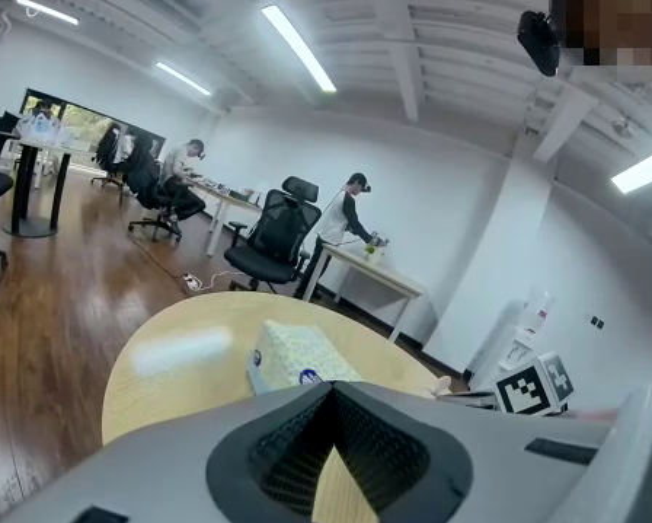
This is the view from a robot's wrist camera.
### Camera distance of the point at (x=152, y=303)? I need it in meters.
1.29

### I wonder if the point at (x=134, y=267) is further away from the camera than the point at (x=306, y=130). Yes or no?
no

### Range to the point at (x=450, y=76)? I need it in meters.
1.74

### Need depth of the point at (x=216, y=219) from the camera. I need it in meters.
3.64

